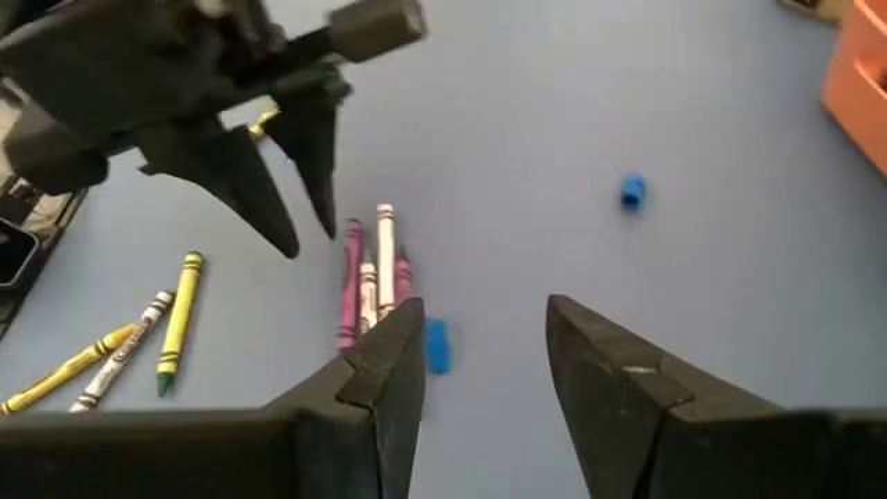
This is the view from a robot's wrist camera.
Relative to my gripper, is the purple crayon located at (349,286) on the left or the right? Left.
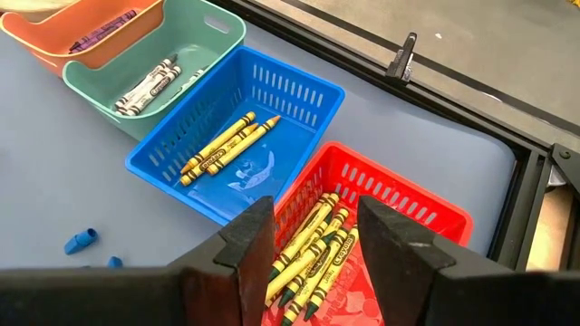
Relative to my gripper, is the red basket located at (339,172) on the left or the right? Right.
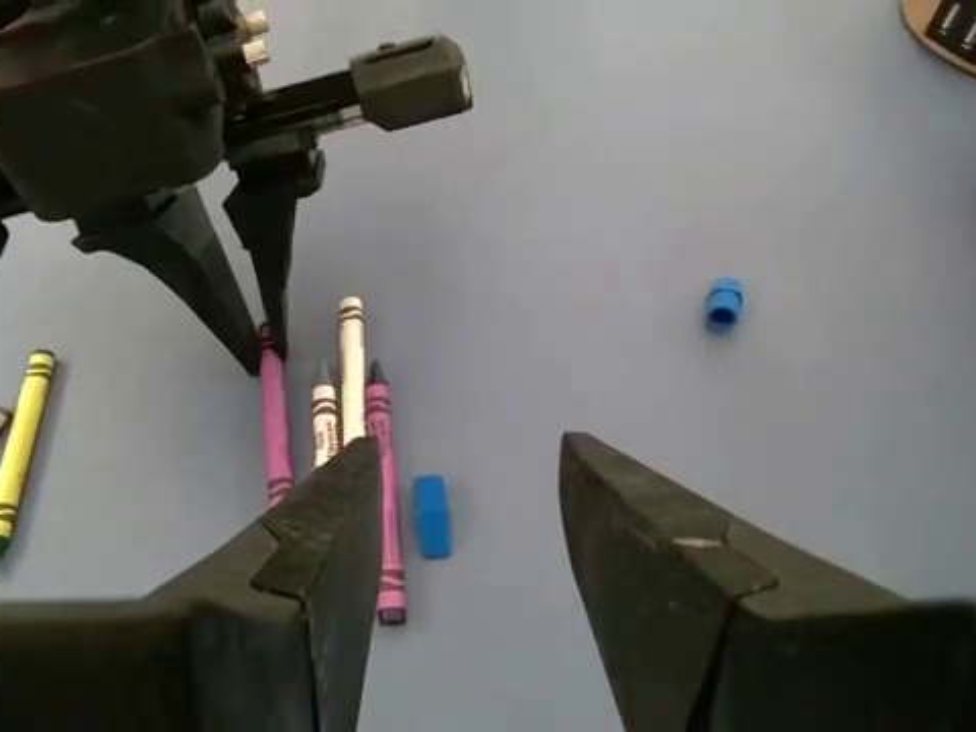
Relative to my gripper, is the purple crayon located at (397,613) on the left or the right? Left.
